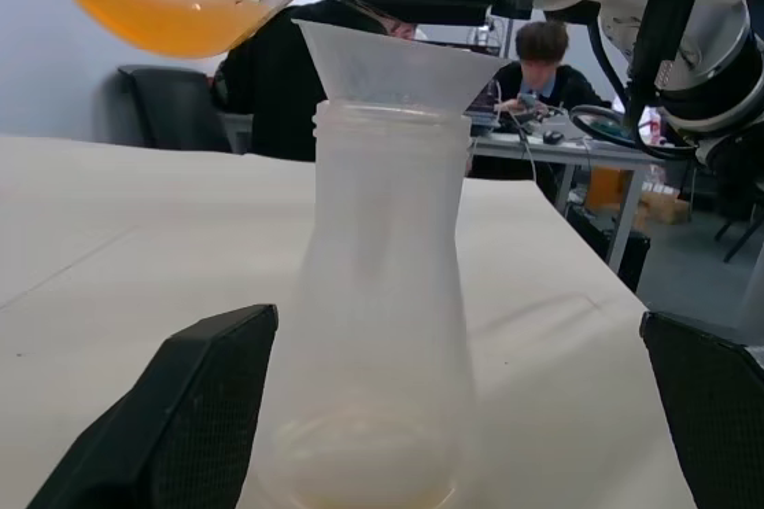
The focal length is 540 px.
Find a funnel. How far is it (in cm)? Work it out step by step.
Pixel: (365, 67)
Edges: (389, 104), (401, 39)
Size in the image = √((401 - 389)² + (104 - 39)²) = 66 px
Actual size ≈ 1.6 cm
Depth = focal length × actual size / size in the image = 540 × 1.6 / 66 = 13.1 cm
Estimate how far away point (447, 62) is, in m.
0.14
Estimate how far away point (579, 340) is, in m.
0.35
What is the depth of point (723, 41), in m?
0.30
